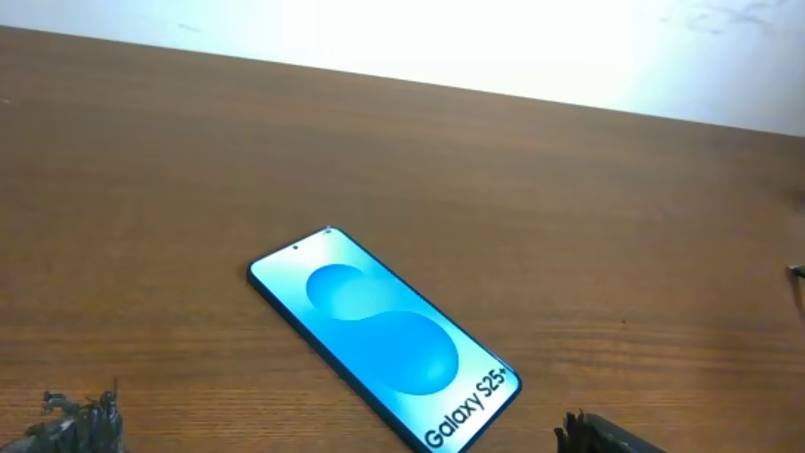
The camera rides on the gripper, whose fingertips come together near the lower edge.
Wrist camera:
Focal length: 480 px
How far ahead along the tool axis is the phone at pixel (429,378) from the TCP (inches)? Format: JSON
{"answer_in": 5.1}
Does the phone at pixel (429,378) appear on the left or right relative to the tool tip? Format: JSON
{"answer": "right"}
